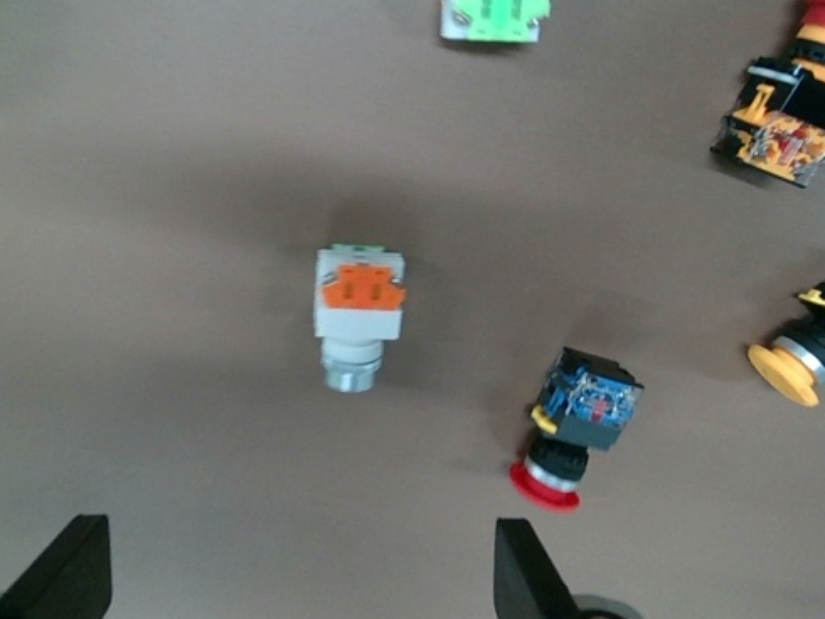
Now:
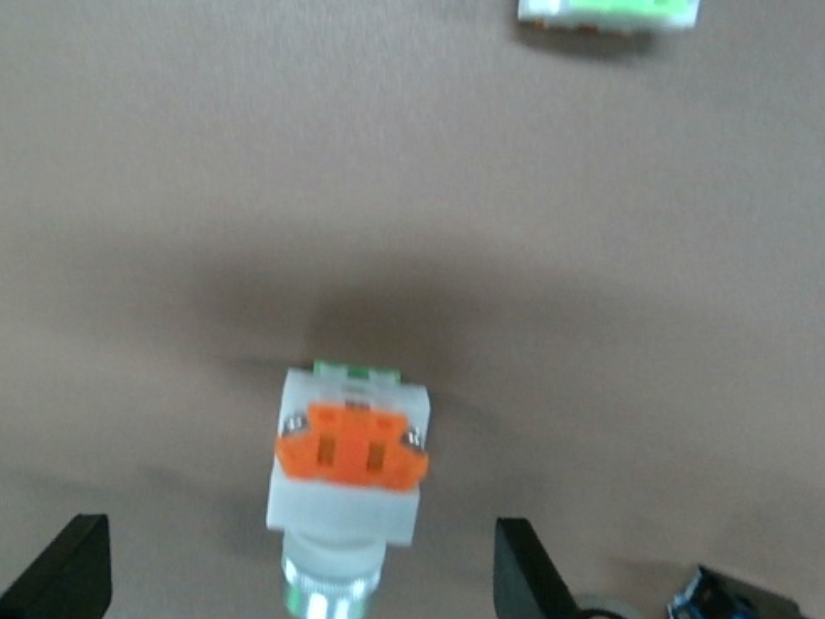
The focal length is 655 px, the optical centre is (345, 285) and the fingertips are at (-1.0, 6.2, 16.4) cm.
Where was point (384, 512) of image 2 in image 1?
[382, 323]
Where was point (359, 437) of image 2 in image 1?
[366, 281]
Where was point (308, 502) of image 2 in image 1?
[339, 320]
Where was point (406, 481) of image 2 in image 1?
[393, 305]
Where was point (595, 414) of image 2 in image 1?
[498, 262]
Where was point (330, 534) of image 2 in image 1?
[352, 338]
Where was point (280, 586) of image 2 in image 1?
[320, 375]
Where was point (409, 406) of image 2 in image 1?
[392, 263]
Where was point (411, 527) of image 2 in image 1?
[397, 330]
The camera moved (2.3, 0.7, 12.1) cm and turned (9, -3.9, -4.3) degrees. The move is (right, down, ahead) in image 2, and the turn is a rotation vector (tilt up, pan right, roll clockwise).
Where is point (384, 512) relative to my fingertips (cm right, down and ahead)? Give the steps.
Same point in image 1: (382, 323)
Lens distortion: small
Corrected for the turn = (382, 323) rotated by (-9, 3.9, 4.3) degrees = (421, 433)
Shift in y = 433 - 512 = -79 px
Pixels from centre = 433 - 285 = 148 px
Depth = (focal length × move down - pixels from centre × move ahead) / shift = (655 × 0.7 - 148 × 12.1) / (-79) = (458.5 - 1790.8) / (-79) = -1332.3 / (-79) = 16.9 cm
Right of the camera = (x - centre x) × depth / focal length = (384 - 345) × 16.9 / 655 = 1.0 cm
Down from the camera = (y - centre y) × depth / focal length = (512 - 285) × 16.9 / 655 = 5.9 cm
Offset = (right, down, depth) - fingertips = (1.0, 5.9, 16.9) - (-1.0, 6.2, 16.4) = (2.0, -0.3, 0.5) cm
Is that point where the fingertips would close? maybe
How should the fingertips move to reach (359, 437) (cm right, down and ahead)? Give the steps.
Same point in image 1: (366, 281)
Lens distortion: small
Corrected for the turn = (366, 281) rotated by (-9, 3.9, 4.3) degrees = (408, 388)
Shift in x = 408 - 359 = 49 px
Pixels from centre = 408 - 345 = 63 px
Depth = (focal length × move right - pixels from centre × move ahead) / shift = (655 × 2.3 - 63 × 12.1) / 49 = (1506.5 - 762.3) / 49 = 744.2 / 49 = 15.2 cm
Right of the camera = (x - centre x) × depth / focal length = (359 - 345) × 15.2 / 655 = 0.3 cm
Down from the camera = (y - centre y) × depth / focal length = (437 - 285) × 15.2 / 655 = 3.5 cm
Offset = (right, down, depth) - fingertips = (0.3, 3.5, 15.2) - (-1.0, 6.2, 16.4) = (1.3, -2.7, -1.2) cm
Is that point where the fingertips would close? no
